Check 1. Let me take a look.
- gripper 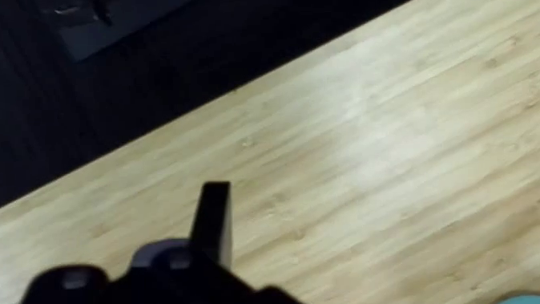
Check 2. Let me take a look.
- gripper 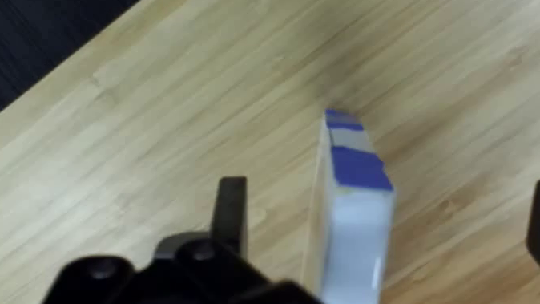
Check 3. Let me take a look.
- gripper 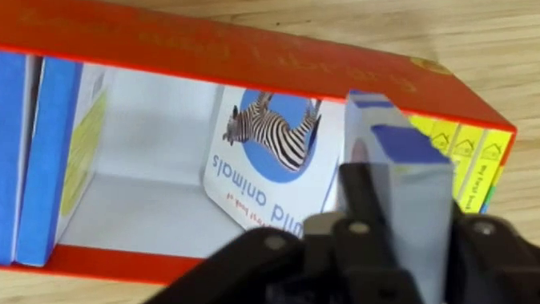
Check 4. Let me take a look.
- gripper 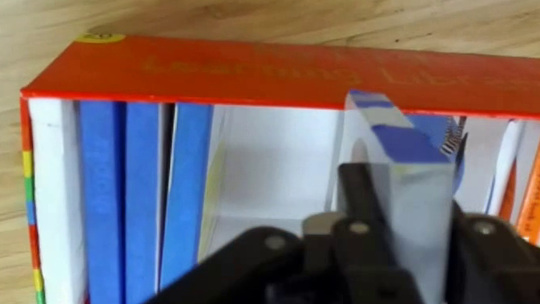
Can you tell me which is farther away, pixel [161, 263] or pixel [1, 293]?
pixel [1, 293]

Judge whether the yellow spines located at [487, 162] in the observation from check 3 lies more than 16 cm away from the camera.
yes

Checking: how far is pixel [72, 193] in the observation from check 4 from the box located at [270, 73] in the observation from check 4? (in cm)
9.4

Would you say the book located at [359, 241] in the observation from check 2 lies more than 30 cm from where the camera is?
no

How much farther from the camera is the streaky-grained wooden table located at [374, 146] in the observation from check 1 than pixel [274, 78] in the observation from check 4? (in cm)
13.9

